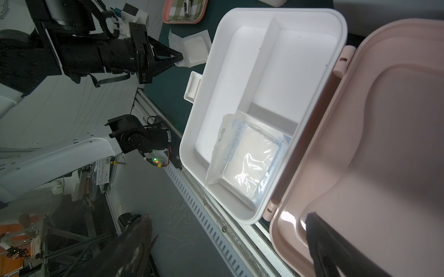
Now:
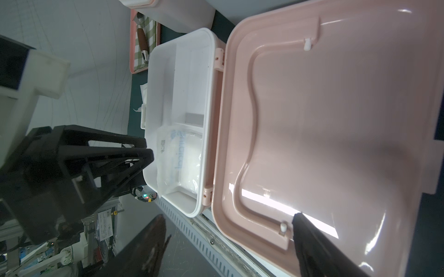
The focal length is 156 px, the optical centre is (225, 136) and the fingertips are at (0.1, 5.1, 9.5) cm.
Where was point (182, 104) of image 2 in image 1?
[250, 91]
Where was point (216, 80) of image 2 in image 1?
[327, 84]
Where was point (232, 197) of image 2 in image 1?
[296, 220]
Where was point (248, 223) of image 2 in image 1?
[306, 251]
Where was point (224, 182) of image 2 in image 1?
[291, 201]
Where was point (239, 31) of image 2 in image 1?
[385, 32]
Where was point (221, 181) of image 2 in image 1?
[289, 199]
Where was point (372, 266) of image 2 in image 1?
out of view
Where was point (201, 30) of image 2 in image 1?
[328, 12]
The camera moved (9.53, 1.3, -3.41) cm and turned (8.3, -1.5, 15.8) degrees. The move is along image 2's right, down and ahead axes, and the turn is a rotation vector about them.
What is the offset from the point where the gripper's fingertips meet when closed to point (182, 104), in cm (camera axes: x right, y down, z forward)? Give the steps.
In image 1: (250, 91)
Lens distortion: small
Corrected for the turn = (250, 91) rotated by (-8.3, 1.5, -15.8) degrees = (243, 109)
Parallax in x = 243 - 182 = 61 px
Pixels from centre = 243 - 225 = 18 px
Depth = (focal length * move right - pixels from centre * move ahead) / parallax = (156 * 9.53 - 18 * (-3.41)) / 61 = (1486.68 - (-61.38)) / 61 = 1548.06 / 61 = 25.4 cm
Right of the camera: about -7.0 cm
Down from the camera: about -4.9 cm
Offset = (right, down, depth) - fingertips = (-7.0, -4.9, 25.4) - (0.1, 5.1, 9.5) = (-7.1, -10.0, 15.9) cm
Is that point where the fingertips would close? no
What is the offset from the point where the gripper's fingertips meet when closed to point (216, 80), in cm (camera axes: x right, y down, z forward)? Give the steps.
In image 1: (327, 84)
Lens distortion: small
Corrected for the turn = (327, 84) rotated by (-8.3, 1.5, -15.8) degrees = (313, 82)
Parallax in x = 313 - 216 = 97 px
Pixels from centre = 313 - 225 = 88 px
Depth = (focal length * move right - pixels from centre * move ahead) / parallax = (156 * 9.53 - 88 * (-3.41)) / 97 = (1486.68 - (-300.08)) / 97 = 1786.76 / 97 = 18.4 cm
Right of the camera: about -1.0 cm
Down from the camera: about -6.2 cm
Offset = (right, down, depth) - fingertips = (-1.0, -6.2, 18.4) - (0.1, 5.1, 9.5) = (-1.1, -11.3, 8.9) cm
Is that point where the fingertips would close? no
